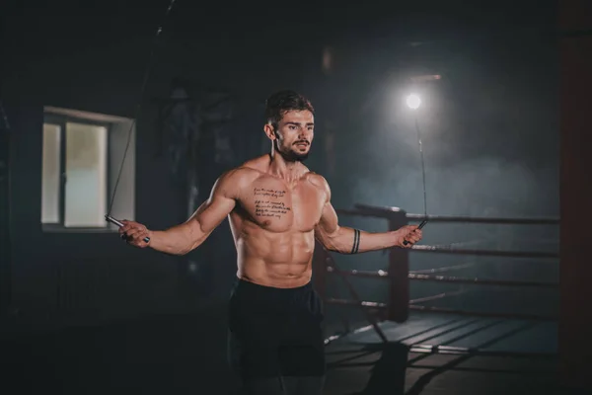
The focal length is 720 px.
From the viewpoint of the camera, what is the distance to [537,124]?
49.0ft

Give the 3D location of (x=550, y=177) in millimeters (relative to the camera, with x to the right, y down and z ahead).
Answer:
(5129, -408, 14547)

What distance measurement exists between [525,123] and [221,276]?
25.9 ft

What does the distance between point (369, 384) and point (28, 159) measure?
4.71m

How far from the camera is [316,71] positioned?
11648mm

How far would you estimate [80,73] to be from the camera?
337 inches

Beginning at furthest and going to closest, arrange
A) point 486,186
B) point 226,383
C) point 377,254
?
point 486,186 → point 377,254 → point 226,383

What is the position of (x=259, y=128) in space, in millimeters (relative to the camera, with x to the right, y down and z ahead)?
(-562, -1070, 11242)

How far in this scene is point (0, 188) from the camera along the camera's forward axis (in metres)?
7.65

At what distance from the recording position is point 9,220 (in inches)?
303

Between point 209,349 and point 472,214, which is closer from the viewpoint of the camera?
point 209,349

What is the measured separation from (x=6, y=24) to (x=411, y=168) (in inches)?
337

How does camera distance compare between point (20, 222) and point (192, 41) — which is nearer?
point (20, 222)

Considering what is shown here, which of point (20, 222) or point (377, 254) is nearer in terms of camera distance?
point (20, 222)

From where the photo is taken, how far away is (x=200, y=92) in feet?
33.4

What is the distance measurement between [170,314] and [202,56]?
371 cm

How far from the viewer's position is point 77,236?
852 cm

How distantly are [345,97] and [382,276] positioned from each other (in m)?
5.61

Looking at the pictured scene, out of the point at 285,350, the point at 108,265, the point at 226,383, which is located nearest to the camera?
the point at 285,350

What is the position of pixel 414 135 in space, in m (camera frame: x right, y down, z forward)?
(2.34, -1.22, 14.20)

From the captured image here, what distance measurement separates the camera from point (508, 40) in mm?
11188

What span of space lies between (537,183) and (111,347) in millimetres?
10395

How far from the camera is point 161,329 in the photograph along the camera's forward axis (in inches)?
313
